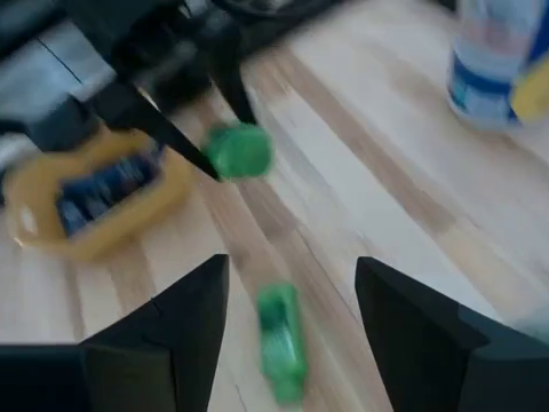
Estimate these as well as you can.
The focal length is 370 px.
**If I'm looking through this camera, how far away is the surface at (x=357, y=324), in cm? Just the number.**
32.8

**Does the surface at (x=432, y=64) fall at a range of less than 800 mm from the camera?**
yes

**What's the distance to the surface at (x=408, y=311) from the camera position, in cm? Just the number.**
7.6

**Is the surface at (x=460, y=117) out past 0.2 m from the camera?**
yes

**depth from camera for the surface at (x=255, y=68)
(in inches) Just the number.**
21.9

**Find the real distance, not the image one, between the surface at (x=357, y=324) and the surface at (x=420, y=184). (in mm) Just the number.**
156

